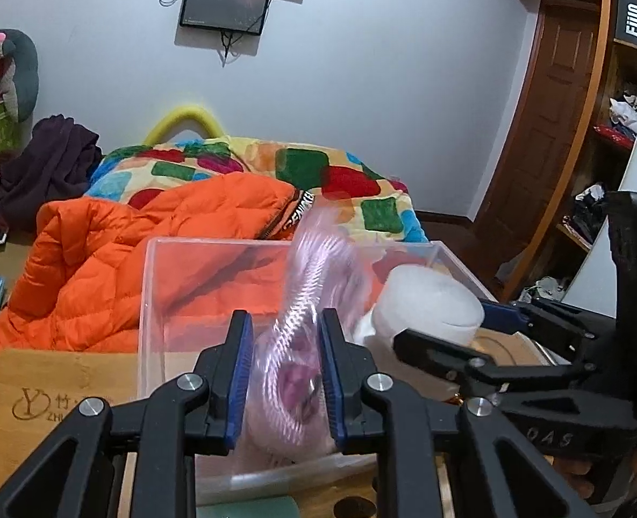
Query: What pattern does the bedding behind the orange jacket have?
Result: It has a patchwork of colourful shapes in red, green, blue and yellow.
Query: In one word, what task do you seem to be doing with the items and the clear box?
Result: Packing
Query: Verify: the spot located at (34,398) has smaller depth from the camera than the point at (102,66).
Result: Yes
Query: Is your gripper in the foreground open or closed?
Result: Partly open
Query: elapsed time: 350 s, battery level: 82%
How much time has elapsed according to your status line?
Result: The elapsed time is 350 s.
